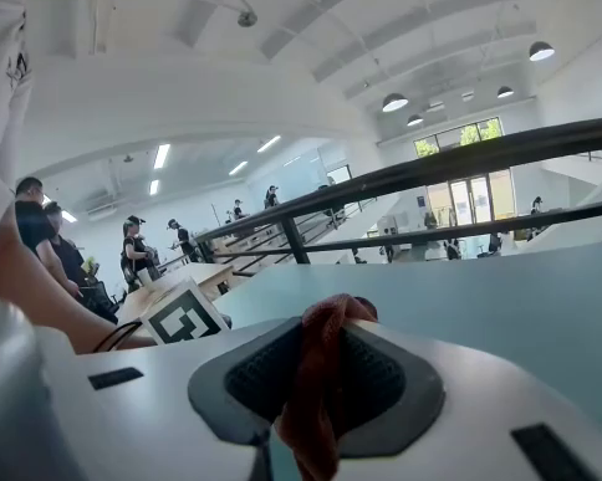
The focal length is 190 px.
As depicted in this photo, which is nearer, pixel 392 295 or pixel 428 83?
pixel 392 295

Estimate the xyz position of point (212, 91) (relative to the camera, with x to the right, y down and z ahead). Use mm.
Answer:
(-1299, -2060, 2089)

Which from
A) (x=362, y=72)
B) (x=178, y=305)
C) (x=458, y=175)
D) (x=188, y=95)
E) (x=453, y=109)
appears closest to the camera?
(x=178, y=305)

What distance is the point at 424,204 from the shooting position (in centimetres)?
681.1

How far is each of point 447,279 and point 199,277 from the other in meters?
1.460

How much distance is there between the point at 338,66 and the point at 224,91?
110.24 inches

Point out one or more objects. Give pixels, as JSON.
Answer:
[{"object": "rust-red cloth", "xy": [336, 312]}]

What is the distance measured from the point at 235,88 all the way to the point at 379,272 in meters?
3.295

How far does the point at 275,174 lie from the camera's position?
628.2 centimetres

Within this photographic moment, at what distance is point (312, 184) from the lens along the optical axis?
5.805 m

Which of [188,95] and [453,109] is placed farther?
[453,109]

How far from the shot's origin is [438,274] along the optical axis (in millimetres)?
391

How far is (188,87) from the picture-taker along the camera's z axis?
185.4 centimetres

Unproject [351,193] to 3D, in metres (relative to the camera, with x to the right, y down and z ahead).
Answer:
(0.170, -0.160, 0.611)

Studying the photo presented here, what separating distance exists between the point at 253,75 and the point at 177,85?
4.647 ft

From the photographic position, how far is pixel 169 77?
1657 millimetres

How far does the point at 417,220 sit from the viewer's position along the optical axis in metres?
7.124

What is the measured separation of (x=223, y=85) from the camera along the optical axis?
7.225 ft
